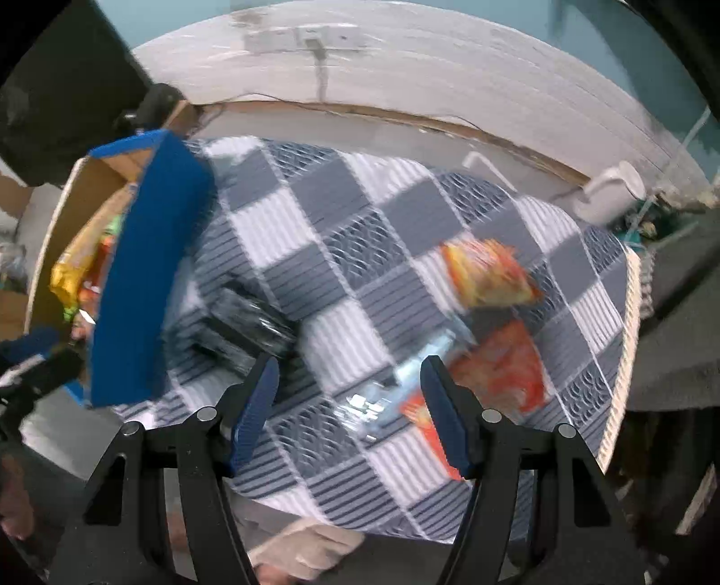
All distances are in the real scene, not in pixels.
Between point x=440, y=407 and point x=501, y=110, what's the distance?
827 mm
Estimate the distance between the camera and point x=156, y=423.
243 mm
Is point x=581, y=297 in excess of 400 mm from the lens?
no
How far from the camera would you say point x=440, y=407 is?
91 mm
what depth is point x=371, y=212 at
295 mm
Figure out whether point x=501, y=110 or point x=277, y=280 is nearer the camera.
point x=277, y=280
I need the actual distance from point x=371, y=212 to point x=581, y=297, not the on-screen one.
288 mm
